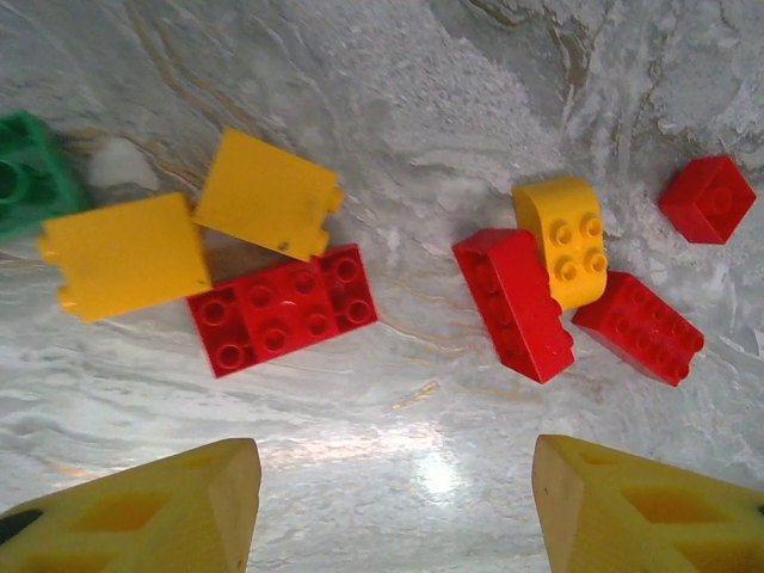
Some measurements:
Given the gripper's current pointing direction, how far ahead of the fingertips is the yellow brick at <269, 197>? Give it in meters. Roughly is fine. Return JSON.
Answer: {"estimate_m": 0.08}
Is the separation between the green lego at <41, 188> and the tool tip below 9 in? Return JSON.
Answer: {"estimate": true}
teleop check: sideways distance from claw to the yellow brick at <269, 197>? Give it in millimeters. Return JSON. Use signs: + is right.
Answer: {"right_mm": -41}
